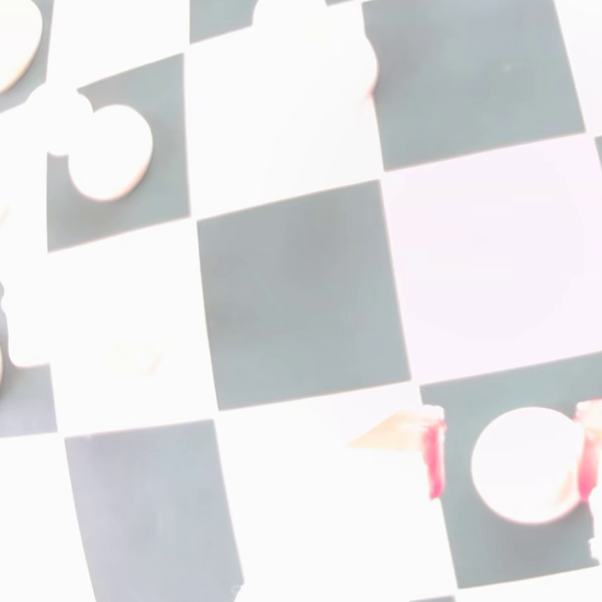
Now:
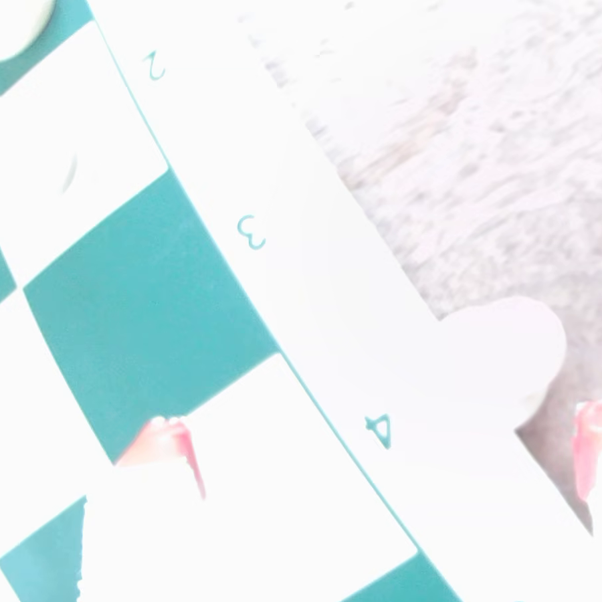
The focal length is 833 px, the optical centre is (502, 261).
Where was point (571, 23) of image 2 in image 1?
out of view
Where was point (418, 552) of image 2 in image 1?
out of view
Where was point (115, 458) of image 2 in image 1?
out of view
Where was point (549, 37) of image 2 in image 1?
out of view
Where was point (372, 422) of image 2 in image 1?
out of view
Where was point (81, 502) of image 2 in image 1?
out of view
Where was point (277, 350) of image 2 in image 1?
out of view
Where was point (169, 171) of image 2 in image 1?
out of view
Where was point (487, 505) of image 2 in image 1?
out of view
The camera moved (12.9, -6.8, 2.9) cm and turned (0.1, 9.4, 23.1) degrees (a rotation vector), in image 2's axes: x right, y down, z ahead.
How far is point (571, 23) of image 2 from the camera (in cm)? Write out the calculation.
Same point in image 1: out of view, so can't triangulate
Depth by eye ≈ 13.5 cm
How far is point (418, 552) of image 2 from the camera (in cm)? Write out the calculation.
Same point in image 1: out of view, so can't triangulate
Depth by eye ≈ 11.9 cm
